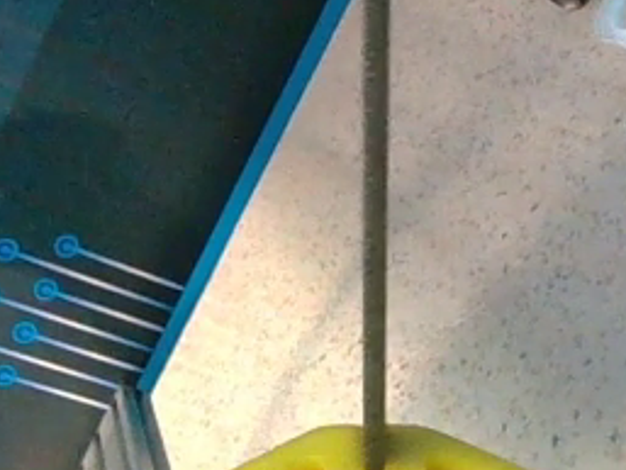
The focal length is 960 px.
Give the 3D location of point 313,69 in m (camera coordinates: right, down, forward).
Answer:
(0.000, -0.124, 0.705)

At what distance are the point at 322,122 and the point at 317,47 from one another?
0.121m

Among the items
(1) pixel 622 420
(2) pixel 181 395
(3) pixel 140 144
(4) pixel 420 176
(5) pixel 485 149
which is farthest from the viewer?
(3) pixel 140 144

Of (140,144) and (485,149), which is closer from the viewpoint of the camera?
(485,149)

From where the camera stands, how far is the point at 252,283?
61.1 cm

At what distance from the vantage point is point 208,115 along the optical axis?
72.4 centimetres

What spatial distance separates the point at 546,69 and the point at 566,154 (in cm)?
5.2

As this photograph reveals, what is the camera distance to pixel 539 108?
40.1 centimetres

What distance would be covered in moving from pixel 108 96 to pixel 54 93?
0.037 meters

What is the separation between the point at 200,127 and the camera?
0.726 m

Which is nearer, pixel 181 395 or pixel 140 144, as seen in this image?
pixel 181 395

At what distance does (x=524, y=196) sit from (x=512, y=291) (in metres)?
0.041

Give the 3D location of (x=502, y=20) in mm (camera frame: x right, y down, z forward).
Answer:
(92, -104, 452)

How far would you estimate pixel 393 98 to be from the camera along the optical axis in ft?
1.732

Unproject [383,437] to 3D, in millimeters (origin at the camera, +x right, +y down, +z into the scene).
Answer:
(6, 18, 87)

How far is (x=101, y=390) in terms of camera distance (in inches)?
30.33

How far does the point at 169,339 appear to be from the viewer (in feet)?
2.504

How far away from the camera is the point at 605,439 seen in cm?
30.5

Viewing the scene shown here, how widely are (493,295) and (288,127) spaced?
302 mm

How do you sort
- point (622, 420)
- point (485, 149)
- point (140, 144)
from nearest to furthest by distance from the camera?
point (622, 420)
point (485, 149)
point (140, 144)

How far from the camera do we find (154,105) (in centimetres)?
70.9

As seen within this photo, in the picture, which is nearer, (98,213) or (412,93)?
(412,93)

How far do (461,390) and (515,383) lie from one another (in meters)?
0.032
